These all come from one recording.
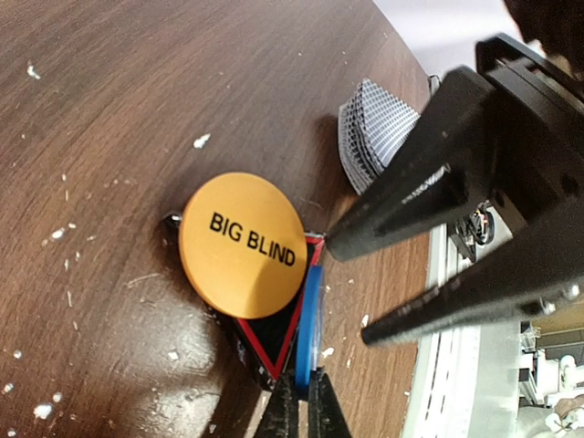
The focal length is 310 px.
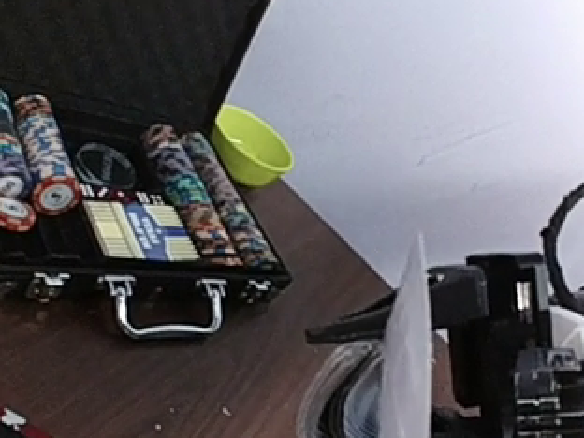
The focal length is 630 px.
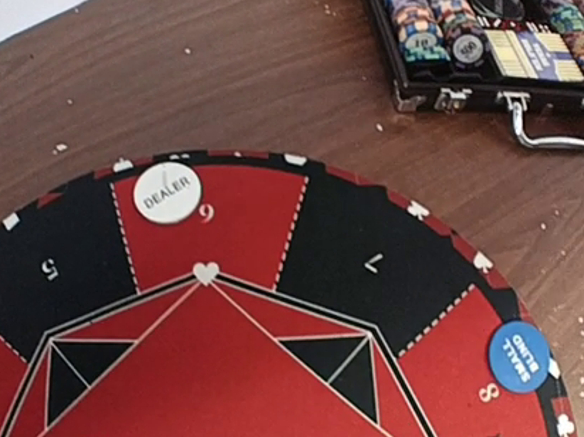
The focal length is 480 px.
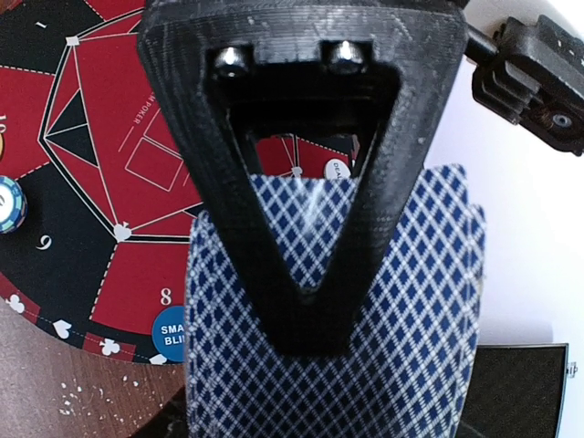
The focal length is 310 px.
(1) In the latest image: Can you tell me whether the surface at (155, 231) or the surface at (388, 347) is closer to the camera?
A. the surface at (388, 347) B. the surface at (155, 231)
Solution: A
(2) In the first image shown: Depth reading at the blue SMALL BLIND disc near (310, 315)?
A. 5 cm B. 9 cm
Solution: B
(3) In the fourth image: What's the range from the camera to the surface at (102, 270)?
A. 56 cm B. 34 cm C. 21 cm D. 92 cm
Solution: C
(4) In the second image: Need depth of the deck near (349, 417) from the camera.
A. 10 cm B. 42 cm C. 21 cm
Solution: C
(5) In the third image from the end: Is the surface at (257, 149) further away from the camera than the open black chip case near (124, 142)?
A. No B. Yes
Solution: B
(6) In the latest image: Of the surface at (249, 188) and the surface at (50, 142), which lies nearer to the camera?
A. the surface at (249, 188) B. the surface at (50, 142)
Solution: A
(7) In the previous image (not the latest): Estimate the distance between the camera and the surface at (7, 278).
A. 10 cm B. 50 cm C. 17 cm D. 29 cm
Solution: D
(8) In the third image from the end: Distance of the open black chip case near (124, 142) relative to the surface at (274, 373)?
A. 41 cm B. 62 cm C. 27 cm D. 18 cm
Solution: C
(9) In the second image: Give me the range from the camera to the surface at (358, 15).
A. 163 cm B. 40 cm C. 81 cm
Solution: C
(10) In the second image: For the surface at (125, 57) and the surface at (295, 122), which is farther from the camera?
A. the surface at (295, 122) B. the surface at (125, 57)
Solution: A
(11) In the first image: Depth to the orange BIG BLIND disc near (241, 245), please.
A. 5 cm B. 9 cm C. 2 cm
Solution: B
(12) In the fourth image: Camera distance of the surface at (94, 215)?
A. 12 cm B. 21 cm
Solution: B
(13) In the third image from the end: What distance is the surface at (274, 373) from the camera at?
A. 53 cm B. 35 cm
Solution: A
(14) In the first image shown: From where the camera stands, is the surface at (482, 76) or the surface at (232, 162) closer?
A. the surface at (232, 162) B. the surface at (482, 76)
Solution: B
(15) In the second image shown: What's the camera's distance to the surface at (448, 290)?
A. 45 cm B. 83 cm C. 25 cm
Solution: C
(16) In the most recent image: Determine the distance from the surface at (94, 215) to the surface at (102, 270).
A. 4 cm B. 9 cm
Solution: A
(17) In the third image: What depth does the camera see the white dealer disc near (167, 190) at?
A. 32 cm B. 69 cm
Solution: A
